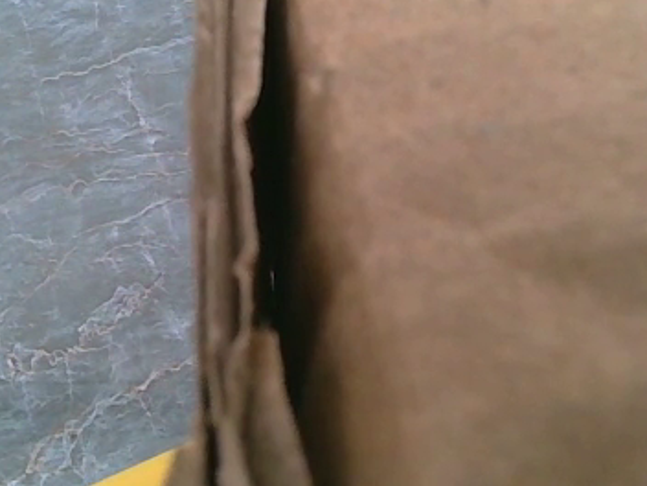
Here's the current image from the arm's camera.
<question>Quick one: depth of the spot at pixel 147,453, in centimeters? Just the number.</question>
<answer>17.9</answer>
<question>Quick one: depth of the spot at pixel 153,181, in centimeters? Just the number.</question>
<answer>21.1</answer>
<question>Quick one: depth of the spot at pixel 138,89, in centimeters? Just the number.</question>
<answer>22.5</answer>
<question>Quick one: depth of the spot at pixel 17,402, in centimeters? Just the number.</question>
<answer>18.3</answer>
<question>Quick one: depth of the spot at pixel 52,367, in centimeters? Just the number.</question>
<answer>18.7</answer>
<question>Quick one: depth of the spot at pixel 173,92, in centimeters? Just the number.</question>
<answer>22.5</answer>
